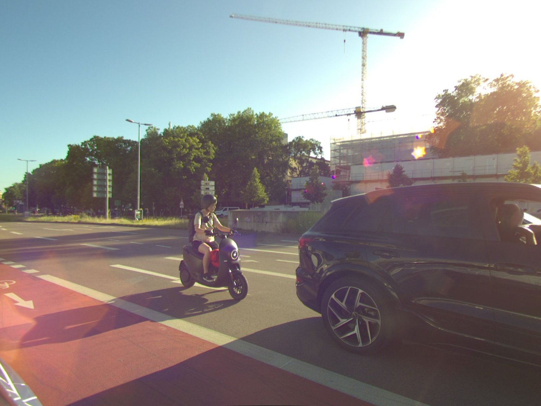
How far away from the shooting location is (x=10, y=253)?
11.5 m

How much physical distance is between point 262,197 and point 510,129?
37719 mm

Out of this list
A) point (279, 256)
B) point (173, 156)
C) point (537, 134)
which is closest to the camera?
point (279, 256)

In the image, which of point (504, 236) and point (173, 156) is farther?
point (173, 156)

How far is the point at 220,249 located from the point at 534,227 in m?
4.35

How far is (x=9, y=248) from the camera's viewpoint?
42.7 feet

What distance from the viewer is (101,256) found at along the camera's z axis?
10415 millimetres

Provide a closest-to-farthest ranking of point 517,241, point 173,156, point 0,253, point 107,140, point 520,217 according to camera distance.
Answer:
point 517,241
point 520,217
point 0,253
point 173,156
point 107,140

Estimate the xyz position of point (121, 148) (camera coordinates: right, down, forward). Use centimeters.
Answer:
(-3338, -1193, 7548)

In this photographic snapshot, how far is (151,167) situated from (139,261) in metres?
57.2

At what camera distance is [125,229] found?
23.9 metres

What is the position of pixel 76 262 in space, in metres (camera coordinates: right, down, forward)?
(-5.44, 1.61, 9.43)

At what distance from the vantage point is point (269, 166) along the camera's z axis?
259ft

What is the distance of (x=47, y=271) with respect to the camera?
26.6ft

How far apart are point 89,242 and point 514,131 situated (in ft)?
182

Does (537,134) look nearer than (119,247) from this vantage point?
No

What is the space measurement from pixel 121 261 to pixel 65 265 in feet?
4.46

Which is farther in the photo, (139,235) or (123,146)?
(123,146)

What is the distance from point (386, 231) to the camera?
3.32 meters

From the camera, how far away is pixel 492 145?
47.8 metres

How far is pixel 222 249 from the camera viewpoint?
5930 millimetres

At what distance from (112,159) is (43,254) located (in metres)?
70.7

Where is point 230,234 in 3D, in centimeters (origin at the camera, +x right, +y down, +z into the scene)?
(-68, 51, 568)
